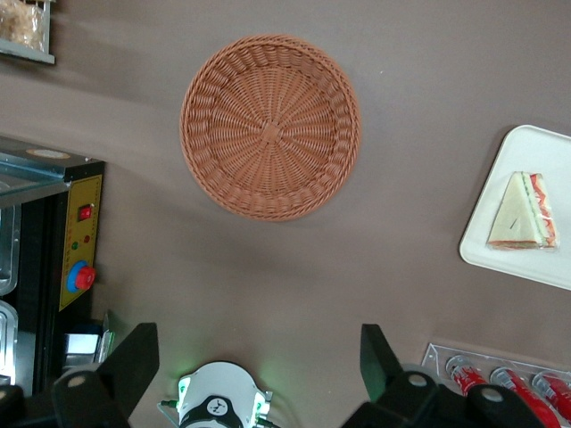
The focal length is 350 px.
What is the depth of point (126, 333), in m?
0.723
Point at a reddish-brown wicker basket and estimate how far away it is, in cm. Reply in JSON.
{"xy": [270, 126], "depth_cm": 60.0}
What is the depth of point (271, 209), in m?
0.605
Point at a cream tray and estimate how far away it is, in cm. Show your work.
Position in the image: (536, 152)
Endpoints: (512, 274), (551, 131)
Size in the image = sqrt((551 - 512)^2 + (274 - 131)^2) = 148 px
Actual size ≈ 27.0 cm
Depth = focal length * actual size / size in the image = 350 * 27.0 / 148 = 63.9 cm
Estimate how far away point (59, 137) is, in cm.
62.3
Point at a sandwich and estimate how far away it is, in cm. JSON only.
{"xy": [523, 214], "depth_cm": 58.9}
